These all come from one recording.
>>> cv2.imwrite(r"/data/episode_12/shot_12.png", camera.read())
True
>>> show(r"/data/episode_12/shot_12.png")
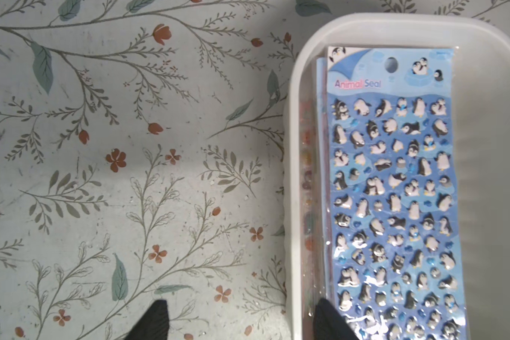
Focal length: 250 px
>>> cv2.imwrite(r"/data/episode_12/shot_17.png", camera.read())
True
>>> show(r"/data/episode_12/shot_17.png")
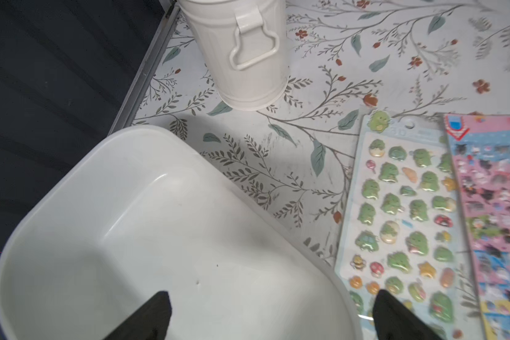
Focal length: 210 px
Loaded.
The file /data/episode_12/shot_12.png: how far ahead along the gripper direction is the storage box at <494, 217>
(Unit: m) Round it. The storage box at <494, 217>: 0.09 metres.
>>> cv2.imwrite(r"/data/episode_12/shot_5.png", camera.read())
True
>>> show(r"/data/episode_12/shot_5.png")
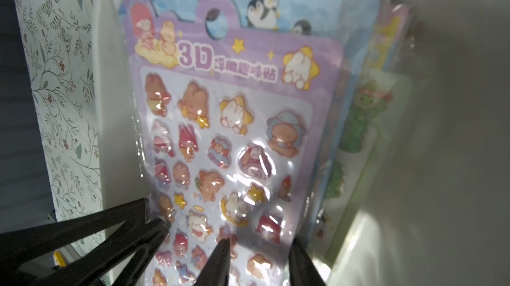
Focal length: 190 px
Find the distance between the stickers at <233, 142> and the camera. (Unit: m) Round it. It's about 0.09 metres away.
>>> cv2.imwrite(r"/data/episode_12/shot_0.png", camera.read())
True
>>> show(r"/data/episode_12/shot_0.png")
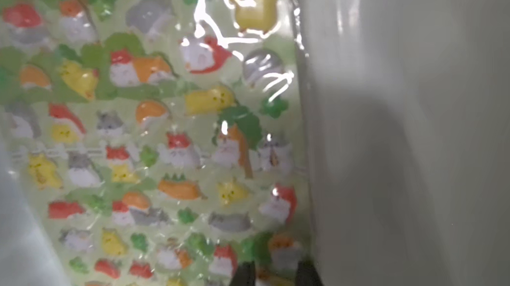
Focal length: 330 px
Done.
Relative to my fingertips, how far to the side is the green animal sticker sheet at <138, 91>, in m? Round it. 0.03 metres left.
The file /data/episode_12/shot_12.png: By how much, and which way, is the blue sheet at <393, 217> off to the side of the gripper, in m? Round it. Something like 0.11 metres right.
